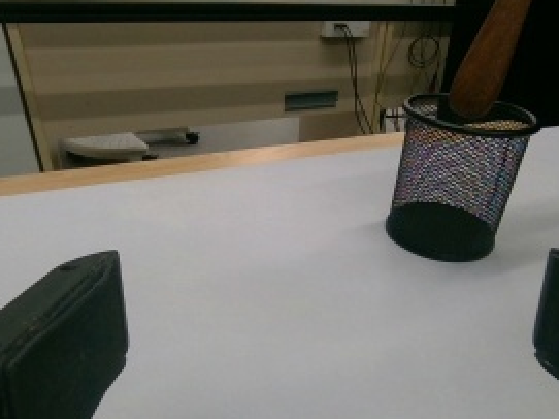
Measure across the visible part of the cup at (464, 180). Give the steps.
Actual size ~ 7.5 cm
Opposite edges: (398, 170), (510, 187)
Apparent size = sqrt((510 - 398)**2 + (187 - 170)**2) = 113 px
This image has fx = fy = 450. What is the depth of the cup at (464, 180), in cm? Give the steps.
Distance from the camera = focal length * actual size / apparent size = 450 * 7.5 / 113 = 29.9 cm
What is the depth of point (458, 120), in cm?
32.7
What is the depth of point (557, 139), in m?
0.570
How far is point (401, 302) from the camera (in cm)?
27.9
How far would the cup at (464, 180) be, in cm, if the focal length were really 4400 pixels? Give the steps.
Distance from the camera = focal length * actual size / apparent size = 4400 * 7.5 / 113 = 292.0 cm
